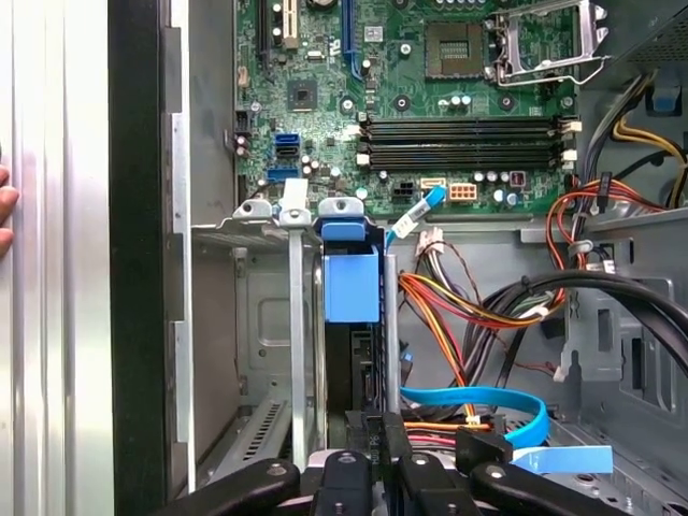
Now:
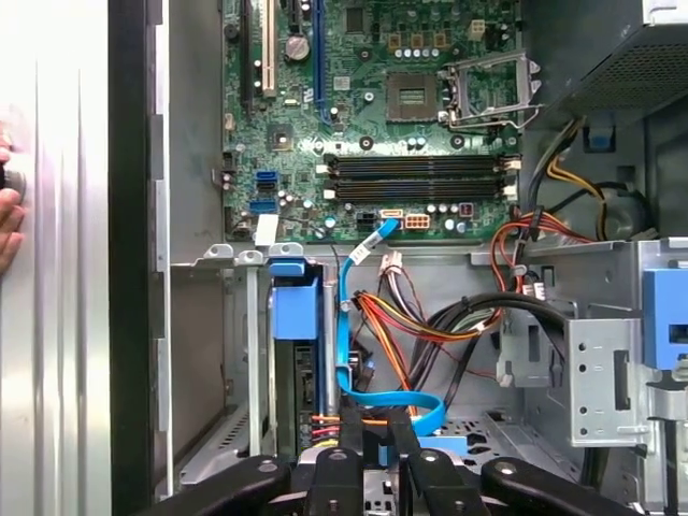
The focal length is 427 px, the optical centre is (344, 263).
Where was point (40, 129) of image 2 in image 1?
[17, 86]
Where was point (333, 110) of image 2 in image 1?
[366, 63]
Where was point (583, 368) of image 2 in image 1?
out of view
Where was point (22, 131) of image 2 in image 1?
out of view
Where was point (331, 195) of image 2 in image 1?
[365, 160]
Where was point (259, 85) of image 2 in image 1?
[279, 33]
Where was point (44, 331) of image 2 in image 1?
[25, 322]
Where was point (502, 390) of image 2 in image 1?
[552, 385]
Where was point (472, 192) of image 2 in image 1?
[523, 160]
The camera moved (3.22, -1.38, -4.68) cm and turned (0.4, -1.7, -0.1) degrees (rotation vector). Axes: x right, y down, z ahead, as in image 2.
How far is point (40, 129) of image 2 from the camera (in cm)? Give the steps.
Match in image 1: (17, 86)
Lens distortion: small
Without the rotation = (17, 86) rotated by (-0.4, 1.7, 0.1) degrees = (38, 93)
Disparity in y = 93 - 129 = -36 px
Pixels from centre = 93 - 263 = -170 px
Depth = (focal length * move down - pixels from centre * move ahead) / disparity = (427 * (-1.38) - (-170) * (-4.68)) / (-36) = (-589.26 - 795.6) / (-36) = -1384.86 / (-36) = 38.5 cm
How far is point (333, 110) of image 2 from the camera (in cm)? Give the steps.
Match in image 1: (366, 63)
Lens distortion: small
Without the rotation = (366, 63) rotated by (-0.4, 1.7, 0.1) degrees = (379, 66)
Disparity in x = 379 - 333 = 46 px
Pixels from centre = 379 - 344 = 35 px
Depth = (focal length * move right - pixels from centre * move ahead) / disparity = (427 * 3.22 - 35 * (-4.68)) / 46 = (1374.94 - (-163.8)) / 46 = 1538.74 / 46 = 33.5 cm
